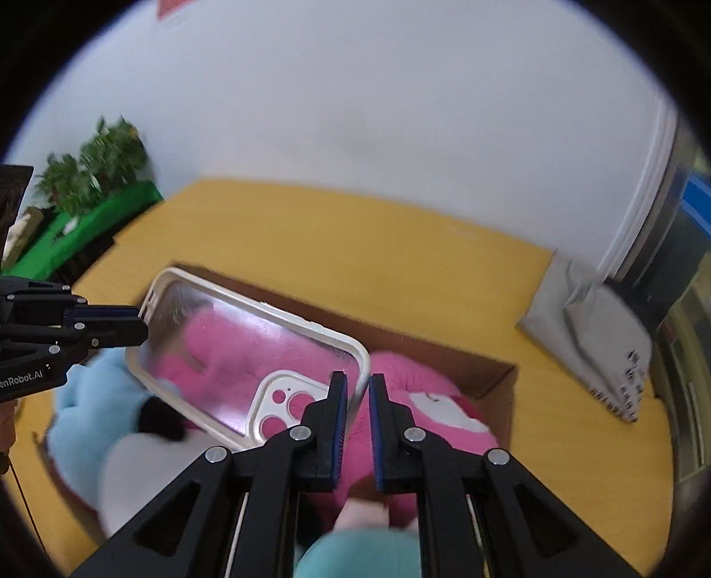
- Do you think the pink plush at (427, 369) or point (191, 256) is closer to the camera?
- The pink plush at (427, 369), it seems.
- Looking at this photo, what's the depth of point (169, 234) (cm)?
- Close to 51.3 cm.
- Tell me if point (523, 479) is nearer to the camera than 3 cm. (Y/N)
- N
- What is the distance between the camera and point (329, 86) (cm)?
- Around 47.6 cm.
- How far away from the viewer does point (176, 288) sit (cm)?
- Roughly 16.2 cm from the viewpoint.
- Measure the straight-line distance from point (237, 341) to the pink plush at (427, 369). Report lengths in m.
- Close to 0.177 m.
